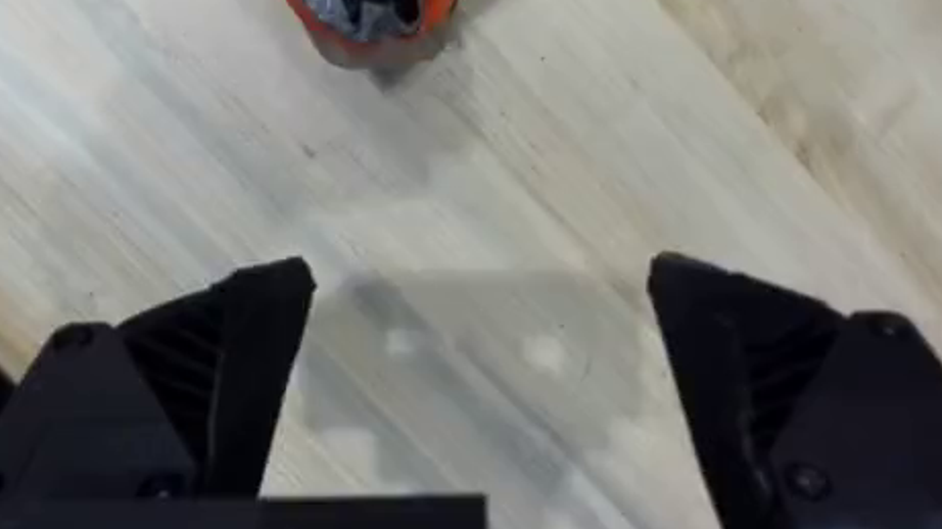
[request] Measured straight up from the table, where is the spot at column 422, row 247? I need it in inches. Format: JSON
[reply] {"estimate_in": 0.0}
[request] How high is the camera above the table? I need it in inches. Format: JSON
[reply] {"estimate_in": 16.7}
